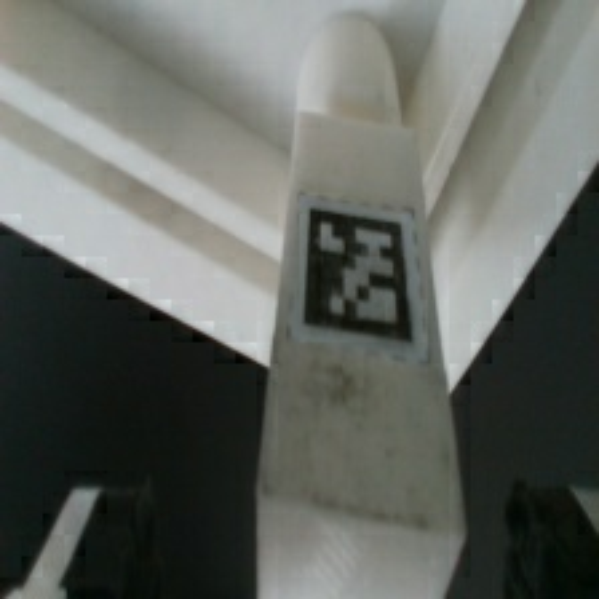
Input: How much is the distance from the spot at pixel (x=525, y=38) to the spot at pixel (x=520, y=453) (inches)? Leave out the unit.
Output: 5.5
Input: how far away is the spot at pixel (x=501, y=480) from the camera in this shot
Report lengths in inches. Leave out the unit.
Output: 8.9
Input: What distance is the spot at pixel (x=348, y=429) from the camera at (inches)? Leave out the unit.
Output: 2.7
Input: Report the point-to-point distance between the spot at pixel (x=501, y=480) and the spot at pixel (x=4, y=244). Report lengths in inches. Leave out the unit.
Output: 9.6
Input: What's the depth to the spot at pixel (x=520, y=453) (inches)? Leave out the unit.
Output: 8.5
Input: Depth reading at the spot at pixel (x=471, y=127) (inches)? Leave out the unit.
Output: 5.1
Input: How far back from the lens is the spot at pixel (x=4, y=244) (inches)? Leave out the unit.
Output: 6.9
